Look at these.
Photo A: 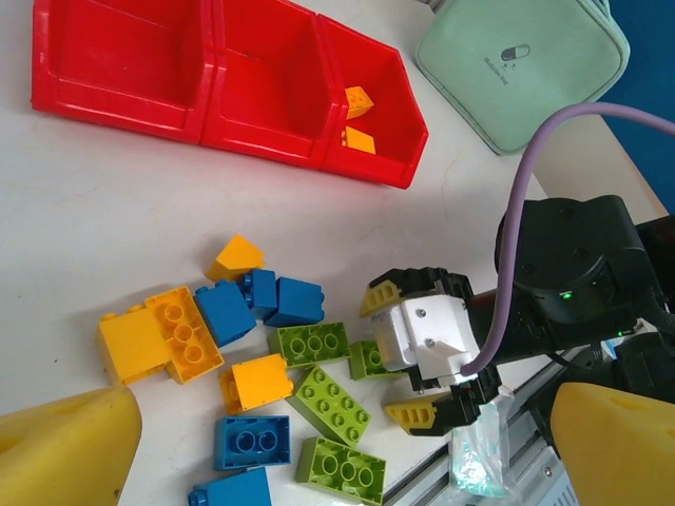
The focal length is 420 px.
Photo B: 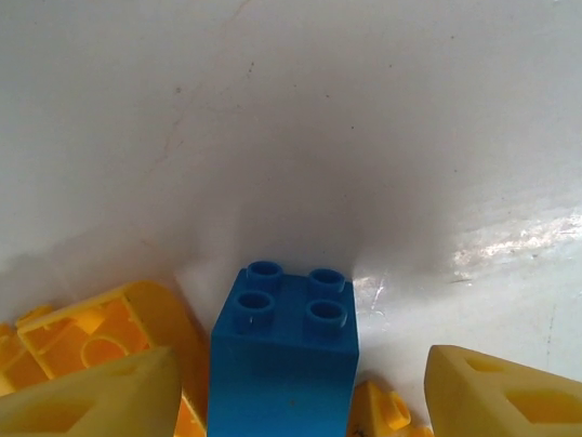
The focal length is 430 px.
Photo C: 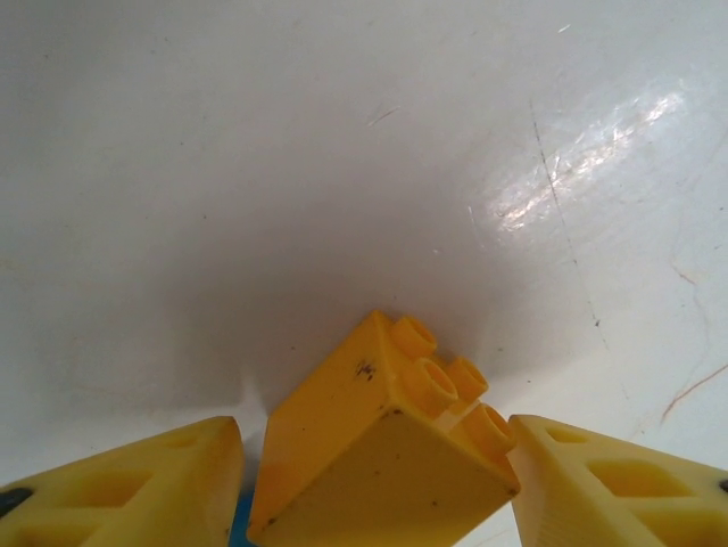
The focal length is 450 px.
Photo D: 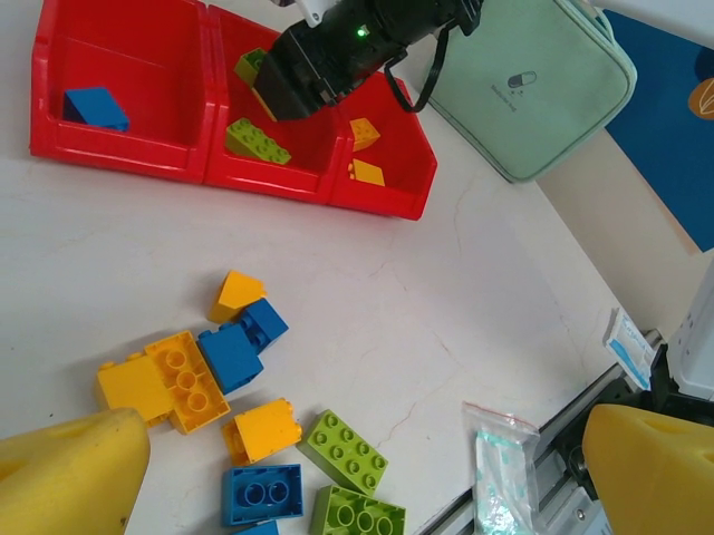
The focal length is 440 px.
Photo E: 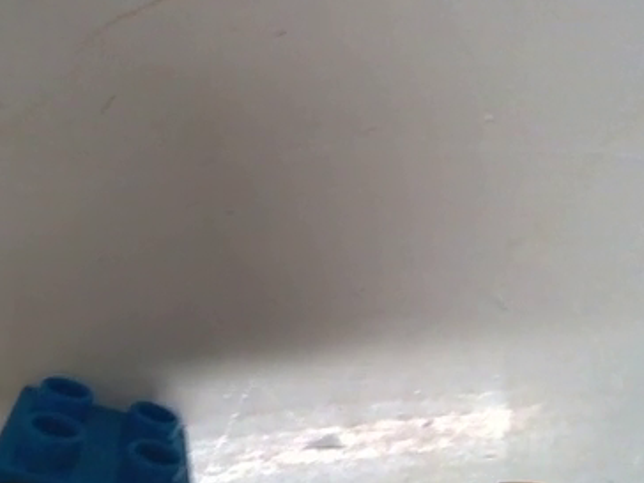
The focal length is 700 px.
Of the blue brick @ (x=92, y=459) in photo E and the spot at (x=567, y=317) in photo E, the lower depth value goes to the blue brick @ (x=92, y=459) in photo E.
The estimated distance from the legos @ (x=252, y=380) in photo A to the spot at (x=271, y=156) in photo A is 22 cm.
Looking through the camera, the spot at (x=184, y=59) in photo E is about 12 cm away.
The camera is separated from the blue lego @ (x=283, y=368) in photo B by 9 cm.
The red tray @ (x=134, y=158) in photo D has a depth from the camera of 34 cm.
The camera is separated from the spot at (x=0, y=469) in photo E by 9 cm.
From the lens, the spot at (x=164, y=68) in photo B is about 10 cm away.
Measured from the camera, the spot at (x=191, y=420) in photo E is 13 cm away.
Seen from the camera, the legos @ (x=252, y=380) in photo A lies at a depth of 29 cm.
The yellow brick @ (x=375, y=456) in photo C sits 7 cm from the camera.
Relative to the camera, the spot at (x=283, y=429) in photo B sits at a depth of 9 cm.
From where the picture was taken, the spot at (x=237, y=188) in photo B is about 11 cm away.
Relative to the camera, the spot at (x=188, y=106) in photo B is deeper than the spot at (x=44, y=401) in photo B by 4 cm.
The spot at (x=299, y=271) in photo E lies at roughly 13 cm from the camera.
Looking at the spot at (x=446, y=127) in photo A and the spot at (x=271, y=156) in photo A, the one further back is the spot at (x=446, y=127) in photo A.
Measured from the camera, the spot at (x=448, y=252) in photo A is 52 cm away.
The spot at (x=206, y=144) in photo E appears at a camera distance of 12 cm.
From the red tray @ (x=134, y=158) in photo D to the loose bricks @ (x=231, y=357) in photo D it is 18 cm.
